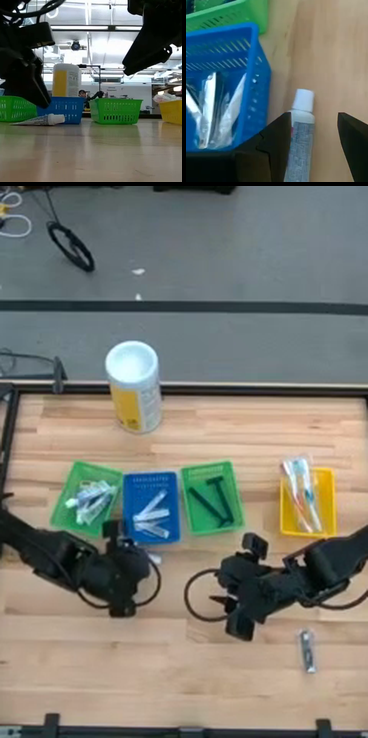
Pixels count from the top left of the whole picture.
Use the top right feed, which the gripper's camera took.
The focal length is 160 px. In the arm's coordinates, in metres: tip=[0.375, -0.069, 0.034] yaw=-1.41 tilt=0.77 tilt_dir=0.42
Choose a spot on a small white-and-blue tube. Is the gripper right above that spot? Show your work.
Small white-and-blue tube: at (301, 132)
Spot straight below the gripper: (323, 130)
Error right in the picture ≈ -0.015 m
Error up in the picture ≈ -0.004 m
Picture right, in the arm's axes = (cos(yaw), sin(yaw)) = (cos(-1.41), sin(-1.41)) = (0.160, -0.987)
Picture up, in the arm's axes = (-sin(yaw), cos(yaw)) = (0.987, 0.160)
Move = error right × picture right + error up × picture up = -0.015 × (0.160, -0.987) + (-0.004) × (0.987, 0.160) = (-0.006, 0.014) m
New position = tip + move = (0.375, -0.069) + (-0.006, 0.014) = (0.369, -0.055) m
Distance to move = √((-0.006)² + 0.014²) = 0.015 m
Lined up (within 0.02 m)? 0.015 < 0.02, so yes
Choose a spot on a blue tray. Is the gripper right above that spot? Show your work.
Blue tray: at (198, 91)
Spot straight below the gripper: (323, 130)
Error right in the picture ≈ -0.140 m
Error up in the picture ≈ 0.049 m
Picture right, in the arm's axes = (cos(yaw), sin(yaw)) = (cos(-1.41), sin(-1.41)) = (0.160, -0.987)
Picture up, in the arm's axes = (-sin(yaw), cos(yaw)) = (0.987, 0.160)
Move = error right × picture right + error up × picture up = -0.140 × (0.160, -0.987) + 0.049 × (0.987, 0.160) = (0.026, 0.146) m
New position = tip + move = (0.375, -0.069) + (0.026, 0.146) = (0.401, 0.077) m
Distance to move = √(0.026² + 0.146²) = 0.148 m
Lined up (within 0.02 m)? 0.148 ≥ 0.02, so no
